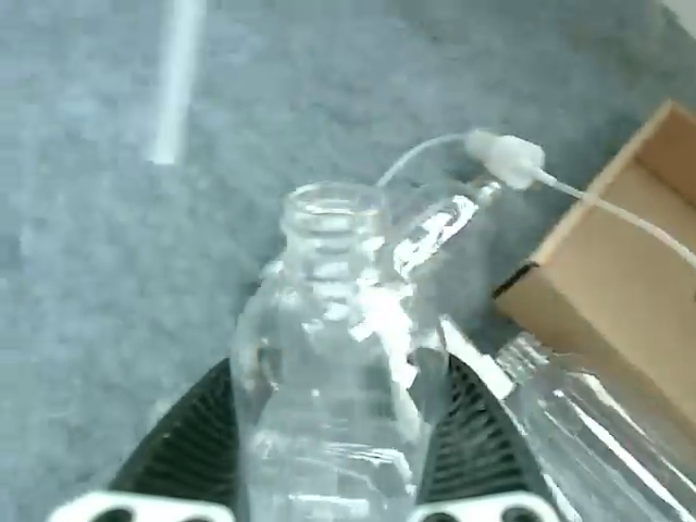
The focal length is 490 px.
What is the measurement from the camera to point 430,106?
10.94 inches

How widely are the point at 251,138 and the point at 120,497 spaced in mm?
197

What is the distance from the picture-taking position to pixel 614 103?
1.027ft

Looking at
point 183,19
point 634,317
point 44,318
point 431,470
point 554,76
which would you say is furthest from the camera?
point 554,76

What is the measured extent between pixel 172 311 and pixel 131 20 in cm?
16.5

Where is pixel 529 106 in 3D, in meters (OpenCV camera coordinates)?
(0.101, -0.093, 0.295)

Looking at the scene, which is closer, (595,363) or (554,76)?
(595,363)

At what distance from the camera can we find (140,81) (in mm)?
244

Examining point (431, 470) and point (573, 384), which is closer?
point (431, 470)

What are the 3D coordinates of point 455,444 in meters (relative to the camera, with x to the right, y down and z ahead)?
(0.018, 0.035, 0.093)

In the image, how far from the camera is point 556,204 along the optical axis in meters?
0.27

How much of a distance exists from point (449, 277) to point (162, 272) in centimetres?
12.8

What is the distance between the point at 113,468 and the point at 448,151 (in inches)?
8.29

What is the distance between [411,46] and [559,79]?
0.10 metres

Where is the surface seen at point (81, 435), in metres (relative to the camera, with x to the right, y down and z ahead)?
(-0.098, 0.061, 0.173)

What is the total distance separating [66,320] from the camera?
18.9 cm

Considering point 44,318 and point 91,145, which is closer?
point 44,318

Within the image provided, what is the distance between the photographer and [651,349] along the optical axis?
24.0 cm

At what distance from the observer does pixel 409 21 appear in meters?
0.30

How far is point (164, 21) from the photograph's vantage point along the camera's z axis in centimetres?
26.4

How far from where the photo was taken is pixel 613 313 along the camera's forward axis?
0.800 ft

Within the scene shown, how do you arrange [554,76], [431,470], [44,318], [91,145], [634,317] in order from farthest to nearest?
[554,76], [634,317], [91,145], [44,318], [431,470]

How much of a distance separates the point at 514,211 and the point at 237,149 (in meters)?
0.14
